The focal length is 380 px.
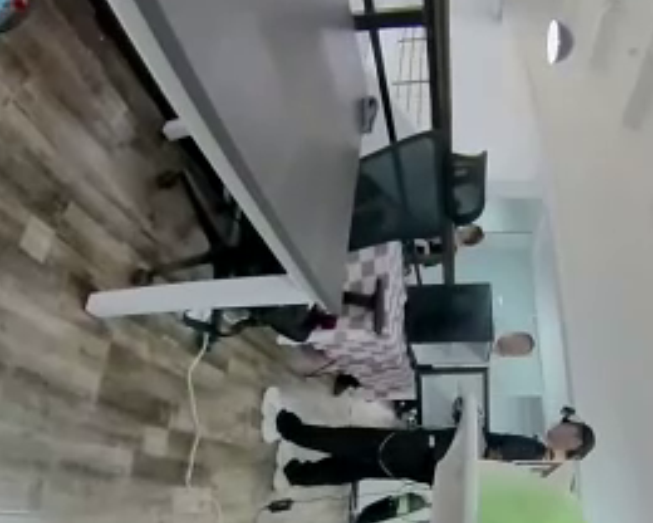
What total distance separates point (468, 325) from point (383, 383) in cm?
60.7

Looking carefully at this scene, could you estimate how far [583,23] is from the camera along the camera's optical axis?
452.9 centimetres

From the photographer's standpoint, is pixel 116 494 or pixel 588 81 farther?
pixel 588 81

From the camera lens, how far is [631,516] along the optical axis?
2401mm

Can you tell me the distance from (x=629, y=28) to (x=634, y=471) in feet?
17.691

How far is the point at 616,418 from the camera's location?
291.4cm

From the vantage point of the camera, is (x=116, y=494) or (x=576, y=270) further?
(x=576, y=270)

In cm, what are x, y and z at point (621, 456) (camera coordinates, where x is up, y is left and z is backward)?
(-194.1, -297.2, -274.1)

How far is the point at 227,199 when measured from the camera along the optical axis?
61.74 inches

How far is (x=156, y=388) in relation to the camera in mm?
1192

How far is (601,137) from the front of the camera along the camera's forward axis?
4.249 m

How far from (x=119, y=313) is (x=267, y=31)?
2.434 feet

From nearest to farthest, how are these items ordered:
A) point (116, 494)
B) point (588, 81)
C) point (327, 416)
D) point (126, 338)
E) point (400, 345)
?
point (116, 494) → point (126, 338) → point (400, 345) → point (327, 416) → point (588, 81)

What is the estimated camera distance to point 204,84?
16.10 inches

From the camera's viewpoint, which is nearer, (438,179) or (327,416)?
(438,179)

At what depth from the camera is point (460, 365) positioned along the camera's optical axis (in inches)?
72.73

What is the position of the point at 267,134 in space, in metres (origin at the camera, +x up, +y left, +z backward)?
(0.175, 0.085, -0.557)

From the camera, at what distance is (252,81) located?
51.5 cm

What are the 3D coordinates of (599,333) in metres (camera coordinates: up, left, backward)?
(-0.664, -2.884, -3.321)

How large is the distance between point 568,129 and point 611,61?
44.30 inches

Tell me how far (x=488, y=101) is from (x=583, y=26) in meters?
1.841

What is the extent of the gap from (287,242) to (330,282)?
0.190 meters

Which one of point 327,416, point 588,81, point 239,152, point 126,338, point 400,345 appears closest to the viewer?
point 239,152
